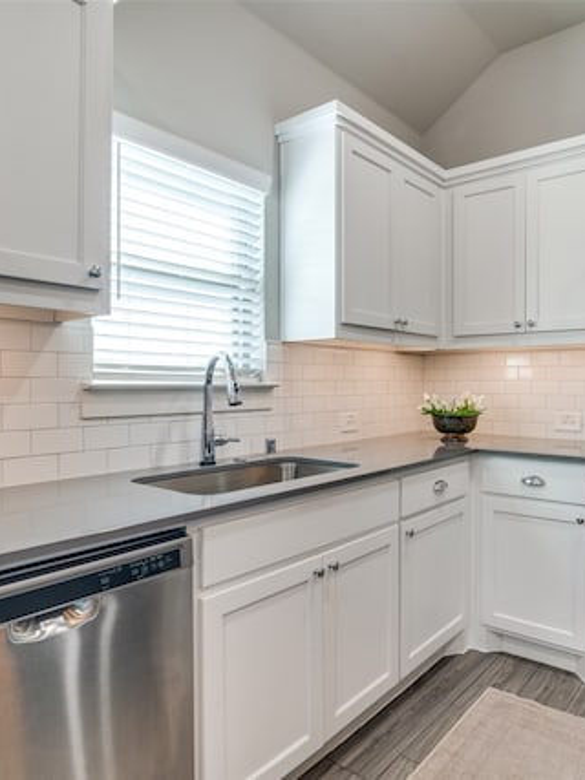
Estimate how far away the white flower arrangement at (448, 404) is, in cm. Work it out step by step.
Edges: (419, 406), (484, 405)
Physical size ≈ 32.7 cm
Size in the image = √((484 − 419)² + (406 − 405)²) = 65 px
Focal length ≈ 570 px
Depth = focal length × physical size ÷ size in the image = 570 × 32.7 ÷ 65 = 286.8 cm
